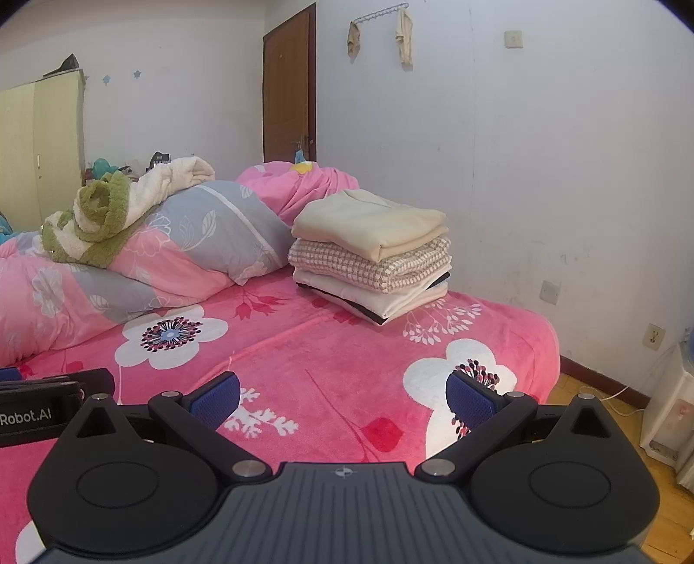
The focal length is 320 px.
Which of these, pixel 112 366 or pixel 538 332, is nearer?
pixel 112 366

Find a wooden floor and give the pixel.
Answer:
(607, 404)

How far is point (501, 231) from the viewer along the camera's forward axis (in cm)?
128.1

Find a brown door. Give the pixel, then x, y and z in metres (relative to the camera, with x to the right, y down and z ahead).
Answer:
[289,96], at (-0.411, -1.548, 2.126)

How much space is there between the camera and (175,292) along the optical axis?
0.656 meters

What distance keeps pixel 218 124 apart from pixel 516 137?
7.590ft

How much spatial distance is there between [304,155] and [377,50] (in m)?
0.942

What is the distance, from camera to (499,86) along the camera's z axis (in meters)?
1.041

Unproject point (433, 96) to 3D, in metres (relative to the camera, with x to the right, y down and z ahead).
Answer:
(0.432, -0.969, 1.305)

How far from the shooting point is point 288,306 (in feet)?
2.350

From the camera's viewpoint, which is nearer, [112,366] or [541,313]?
[112,366]

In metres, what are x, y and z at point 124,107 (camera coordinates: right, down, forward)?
(-1.703, -1.476, 1.766)

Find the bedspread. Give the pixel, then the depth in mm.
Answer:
(304, 369), 500 mm

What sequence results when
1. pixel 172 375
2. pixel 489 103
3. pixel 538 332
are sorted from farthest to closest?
pixel 489 103 → pixel 538 332 → pixel 172 375

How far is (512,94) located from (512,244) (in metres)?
0.658

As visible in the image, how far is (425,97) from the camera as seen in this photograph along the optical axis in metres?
1.339

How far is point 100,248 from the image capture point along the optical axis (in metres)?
0.532

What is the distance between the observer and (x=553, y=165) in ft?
3.283

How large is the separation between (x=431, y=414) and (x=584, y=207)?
42.84 inches

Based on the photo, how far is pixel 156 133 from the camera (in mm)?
2025
